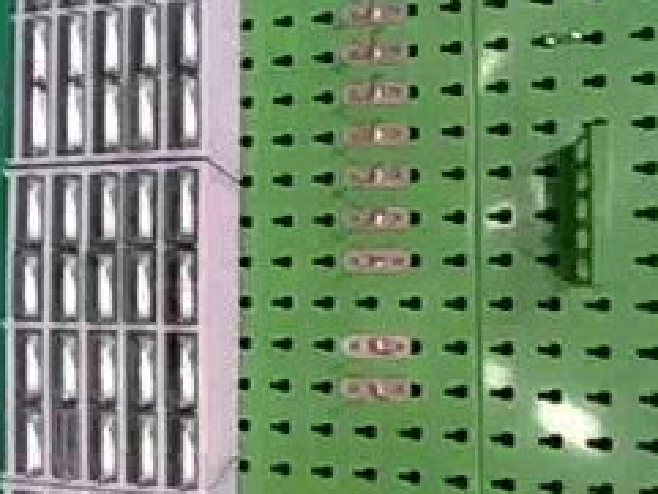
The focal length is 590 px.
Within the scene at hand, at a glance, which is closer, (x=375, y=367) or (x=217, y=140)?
(x=217, y=140)

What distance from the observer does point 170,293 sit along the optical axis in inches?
22.16

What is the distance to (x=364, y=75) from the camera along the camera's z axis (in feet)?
2.386

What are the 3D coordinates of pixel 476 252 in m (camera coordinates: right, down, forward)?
(0.164, 0.007, 0.704)

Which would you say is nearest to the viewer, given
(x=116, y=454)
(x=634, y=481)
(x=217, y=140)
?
(x=116, y=454)

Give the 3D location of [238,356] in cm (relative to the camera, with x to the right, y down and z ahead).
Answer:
(-11.1, 13.3, 71.0)

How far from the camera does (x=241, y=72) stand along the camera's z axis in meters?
0.737

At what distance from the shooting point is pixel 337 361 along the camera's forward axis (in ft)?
2.312

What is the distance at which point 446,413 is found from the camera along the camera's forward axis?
69.4cm

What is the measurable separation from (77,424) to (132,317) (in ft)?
0.409

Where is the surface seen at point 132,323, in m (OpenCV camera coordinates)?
(-0.196, 0.076, 0.564)

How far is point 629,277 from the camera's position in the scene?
0.692 m

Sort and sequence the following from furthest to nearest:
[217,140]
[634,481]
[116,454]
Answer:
[634,481], [217,140], [116,454]

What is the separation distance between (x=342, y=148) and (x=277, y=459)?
383 millimetres

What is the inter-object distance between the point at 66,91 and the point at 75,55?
0.038 metres

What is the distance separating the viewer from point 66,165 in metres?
0.583

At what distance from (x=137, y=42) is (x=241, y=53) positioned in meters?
0.174

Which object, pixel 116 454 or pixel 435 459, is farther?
pixel 435 459

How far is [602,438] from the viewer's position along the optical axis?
68.5 cm

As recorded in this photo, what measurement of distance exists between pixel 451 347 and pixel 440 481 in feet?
0.499

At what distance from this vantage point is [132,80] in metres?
0.583

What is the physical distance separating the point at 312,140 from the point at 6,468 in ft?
1.654

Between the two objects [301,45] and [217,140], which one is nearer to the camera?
[217,140]
